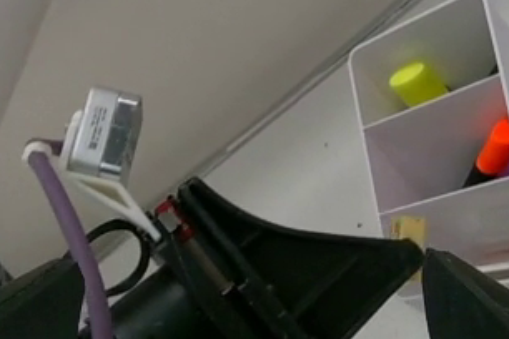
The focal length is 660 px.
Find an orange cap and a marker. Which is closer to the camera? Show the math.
Orange cap: pixel (498, 150), depth ≈ 36.7 cm
Marker: pixel (416, 83), depth ≈ 40.8 cm
Depths: 36.7 < 40.8
Closer: orange cap
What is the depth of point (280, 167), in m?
0.661
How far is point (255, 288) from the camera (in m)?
0.277
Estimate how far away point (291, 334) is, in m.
0.275
